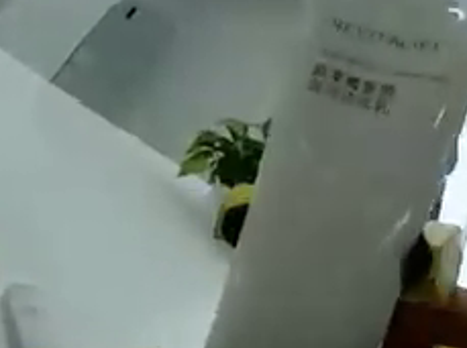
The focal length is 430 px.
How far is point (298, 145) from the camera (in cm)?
10.4
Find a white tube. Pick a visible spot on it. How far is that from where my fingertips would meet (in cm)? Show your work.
Where the fingertips would meet: at (280, 325), depth ~ 12.4 cm
White tube: at (372, 112), depth ~ 10.3 cm
Forward = object depth - fingertip depth = 10.3 - 12.4 = -2.1 cm
Right of the fingertips ~ 2.3 cm
Down from the fingertips ~ -6.2 cm
Straight-line distance = sqrt(forward**2 + right**2 + down**2) = sqrt((-2.1)**2 + 2.3**2 + (-6.2)**2) = 6.9 cm
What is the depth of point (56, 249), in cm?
44.6
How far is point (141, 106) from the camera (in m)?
3.161
